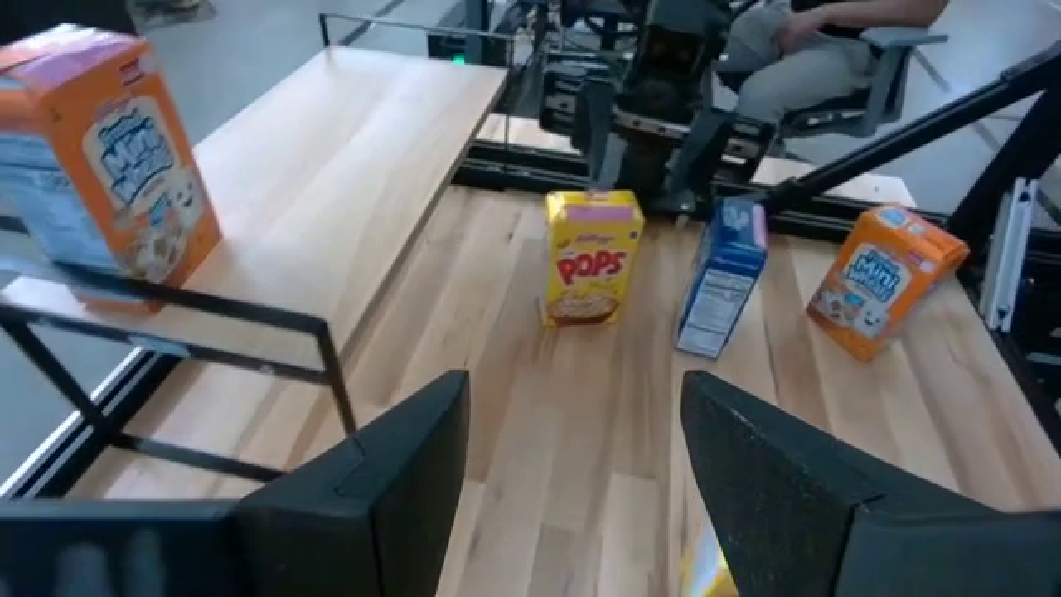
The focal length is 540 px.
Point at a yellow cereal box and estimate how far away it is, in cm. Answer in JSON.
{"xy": [594, 218], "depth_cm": 42.1}
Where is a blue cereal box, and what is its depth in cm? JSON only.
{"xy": [731, 254], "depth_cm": 40.7}
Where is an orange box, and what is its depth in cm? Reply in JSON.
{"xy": [901, 254], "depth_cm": 43.6}
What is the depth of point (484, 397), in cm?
44.3
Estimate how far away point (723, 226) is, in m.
0.42
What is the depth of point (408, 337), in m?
0.48
